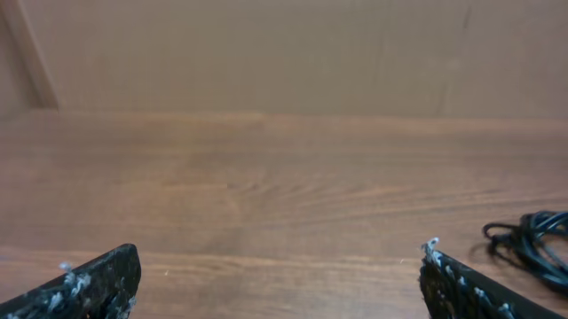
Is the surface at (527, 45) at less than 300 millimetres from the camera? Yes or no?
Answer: No
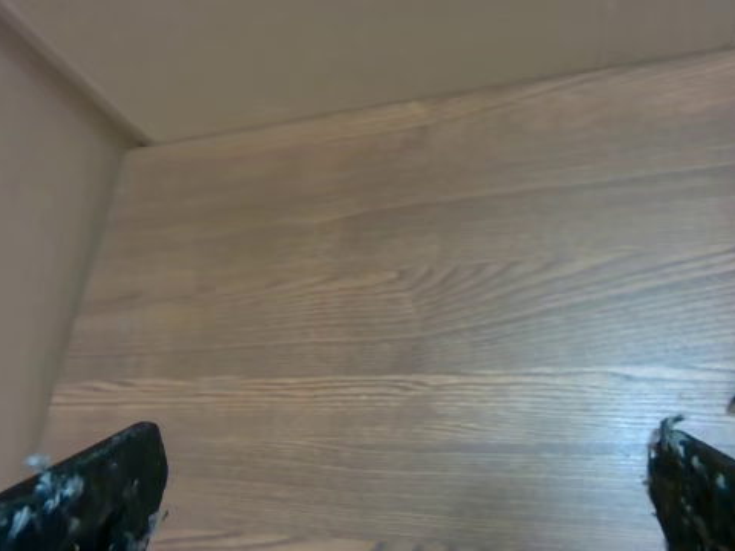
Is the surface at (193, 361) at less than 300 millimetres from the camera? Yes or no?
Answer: No
